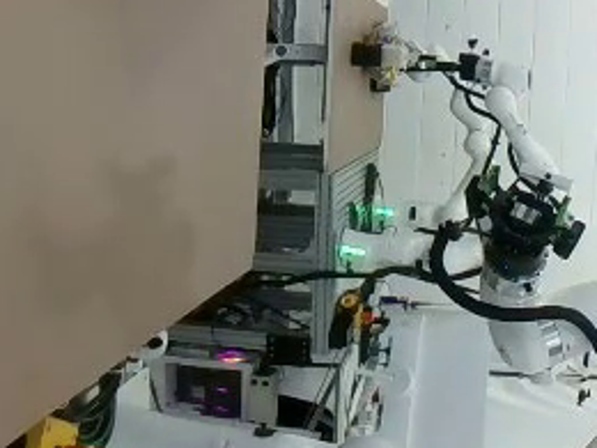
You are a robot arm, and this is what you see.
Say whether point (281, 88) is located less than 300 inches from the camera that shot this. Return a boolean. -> True
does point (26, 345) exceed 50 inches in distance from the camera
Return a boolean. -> False
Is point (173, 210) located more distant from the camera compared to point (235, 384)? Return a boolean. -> False
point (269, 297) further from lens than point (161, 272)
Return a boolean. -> True
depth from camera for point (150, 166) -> 30.4 inches.
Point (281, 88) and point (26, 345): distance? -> 146.2 inches.
